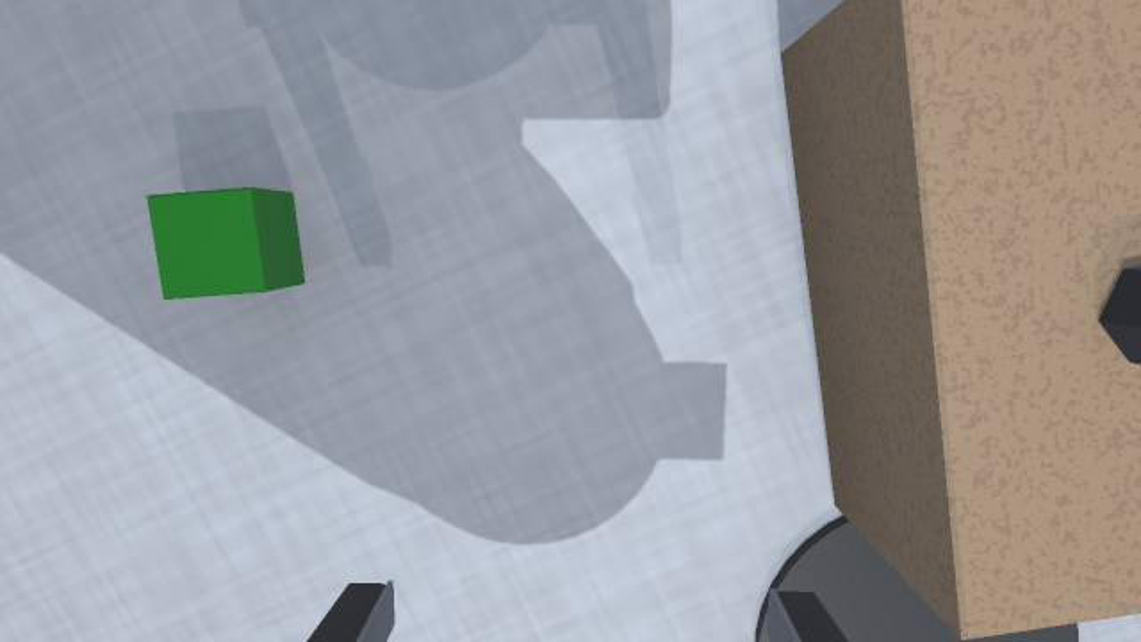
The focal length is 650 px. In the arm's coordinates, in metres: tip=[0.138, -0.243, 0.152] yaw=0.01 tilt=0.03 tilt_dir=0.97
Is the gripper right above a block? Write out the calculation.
Block: at (225, 241)
Going straight down, the gripper lands at: (577, 470)
Gap right in the image ≈ -0.078 m
Gap up in the image ≈ 0.062 m
Image right, in the arm's axes = (cos(yaw), sin(yaw)) = (cos(0.01), sin(0.01)) = (1.000, 0.010)
Image up, in the arm's axes = (-sin(yaw), cos(yaw)) = (-0.010, 1.000)
Move = gap right × image right + gap up × image up = -0.078 × (1.000, 0.010) + 0.062 × (-0.010, 1.000) = (-0.079, 0.061) m
Goal = tip + move = (0.138, -0.243) + (-0.079, 0.061) = (0.059, -0.182) m
Length of the move = √((-0.079)² + 0.061²) = 0.100 m
Lined up (within 0.02 m)? 0.100 ≥ 0.02, so no
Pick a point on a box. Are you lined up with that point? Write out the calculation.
Box: at (977, 295)
Going straight down, the gripper lands at: (577, 470)
Gap right in the image ≈ 0.066 m
Gap up in the image ≈ 0.054 m
Image right, in the arm's axes = (cos(yaw), sin(yaw)) = (cos(0.01), sin(0.01)) = (1.000, 0.010)
Image up, in the arm's axes = (-sin(yaw), cos(yaw)) = (-0.010, 1.000)
Move = gap right × image right + gap up × image up = 0.066 × (1.000, 0.010) + 0.054 × (-0.010, 1.000) = (0.065, 0.055) m
Goal = tip + move = (0.138, -0.243) + (0.065, 0.055) = (0.203, -0.188) m
Length of the move = √(0.065² + 0.055²) = 0.085 m
Lined up (within 0.02 m)? 0.085 ≥ 0.02, so no
